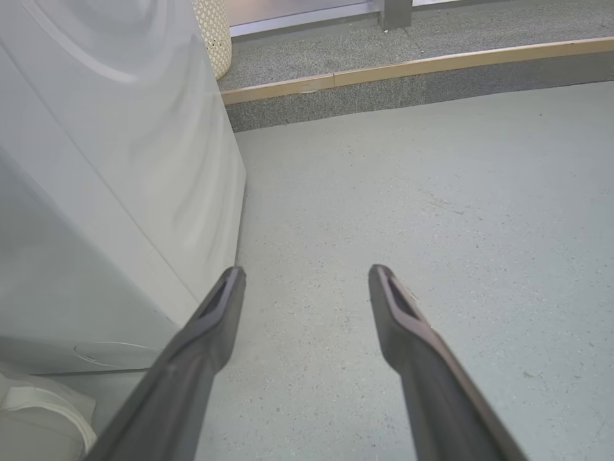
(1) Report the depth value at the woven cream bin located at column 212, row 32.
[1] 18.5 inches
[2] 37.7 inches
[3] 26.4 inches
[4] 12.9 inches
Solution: [3]
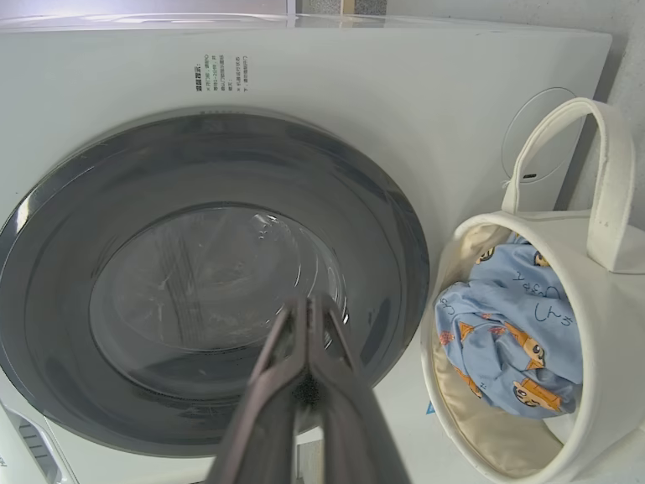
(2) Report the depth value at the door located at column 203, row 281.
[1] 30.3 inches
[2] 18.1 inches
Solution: [2]
